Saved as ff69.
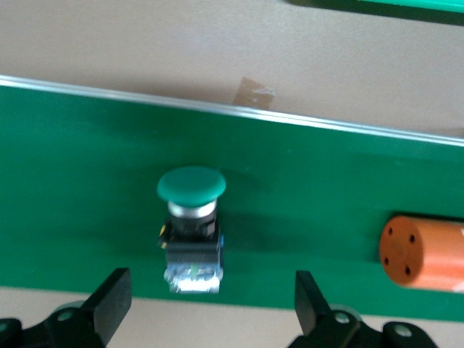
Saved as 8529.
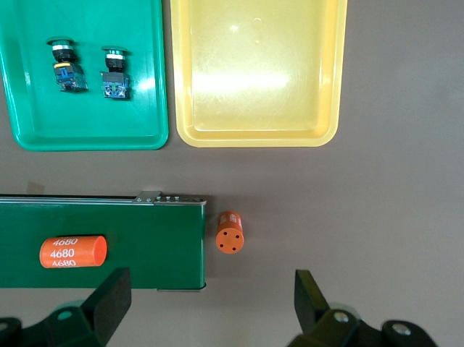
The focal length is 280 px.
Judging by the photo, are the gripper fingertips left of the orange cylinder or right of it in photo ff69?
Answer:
left
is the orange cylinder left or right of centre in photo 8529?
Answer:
left
